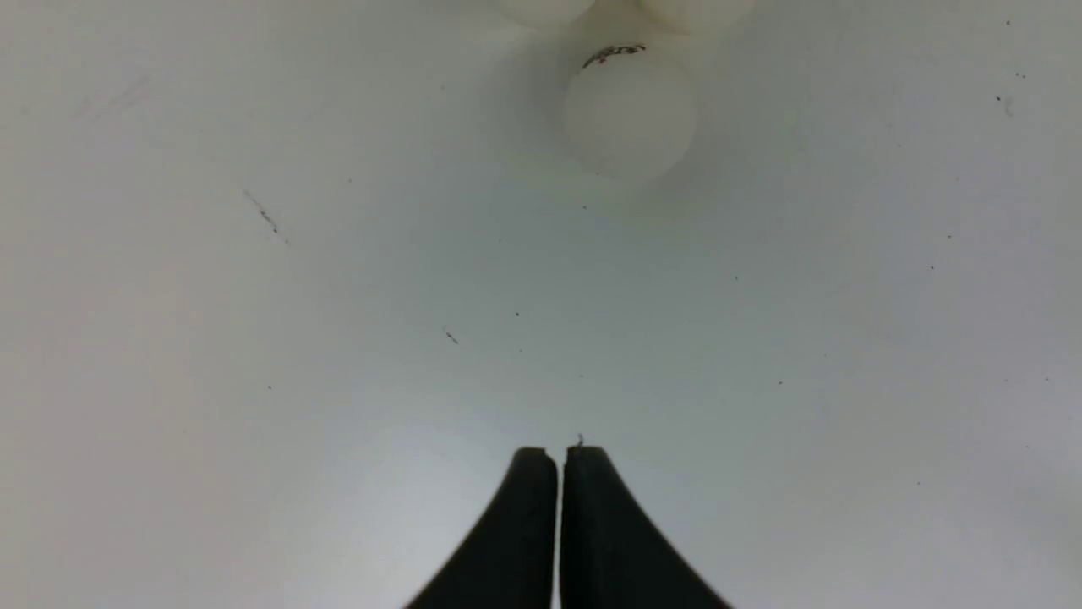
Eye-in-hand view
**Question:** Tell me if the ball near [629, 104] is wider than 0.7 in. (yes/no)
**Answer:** Yes

